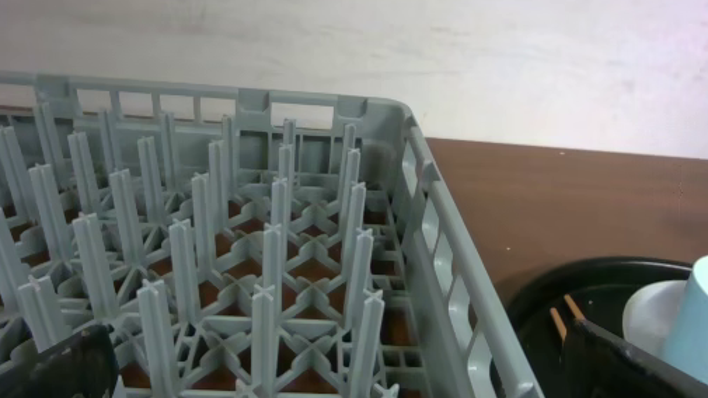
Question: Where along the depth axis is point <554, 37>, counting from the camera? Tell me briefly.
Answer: In camera coordinates, point <554, 37> has a depth of 57 cm.

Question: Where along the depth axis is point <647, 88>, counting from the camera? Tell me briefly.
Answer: In camera coordinates, point <647, 88> has a depth of 61 cm.

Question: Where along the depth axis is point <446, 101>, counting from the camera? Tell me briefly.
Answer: In camera coordinates, point <446, 101> has a depth of 61 cm.

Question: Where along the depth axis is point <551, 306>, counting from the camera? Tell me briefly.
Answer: In camera coordinates, point <551, 306> has a depth of 36 cm.

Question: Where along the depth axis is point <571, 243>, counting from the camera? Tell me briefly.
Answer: In camera coordinates, point <571, 243> has a depth of 45 cm.

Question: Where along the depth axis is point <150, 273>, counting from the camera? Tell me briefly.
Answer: In camera coordinates, point <150, 273> has a depth of 33 cm.

